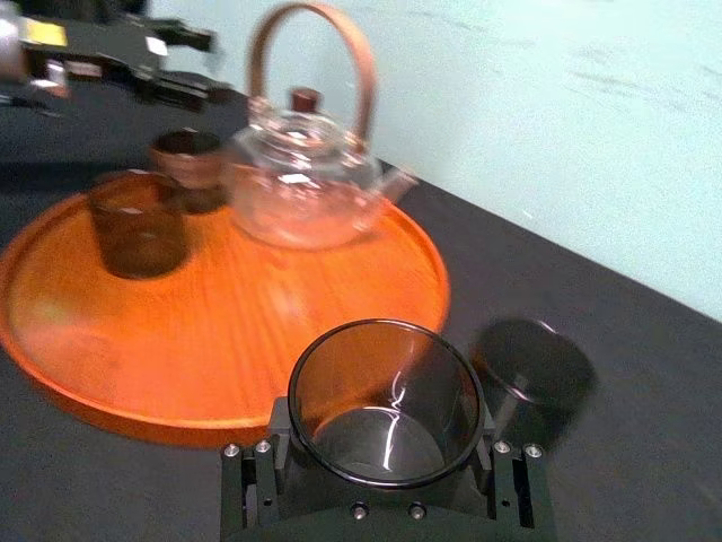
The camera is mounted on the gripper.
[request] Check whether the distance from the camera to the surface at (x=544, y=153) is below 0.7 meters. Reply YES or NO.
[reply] YES.
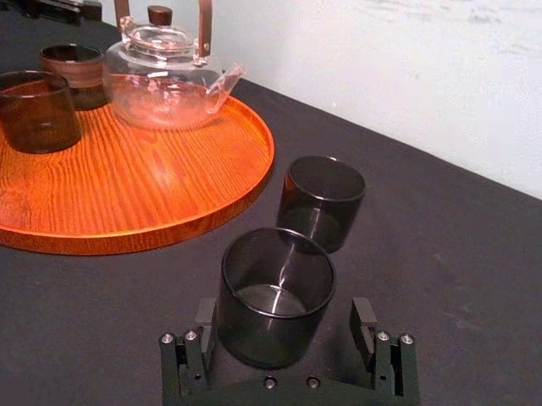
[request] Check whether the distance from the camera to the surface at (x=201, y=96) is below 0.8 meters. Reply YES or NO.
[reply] YES.
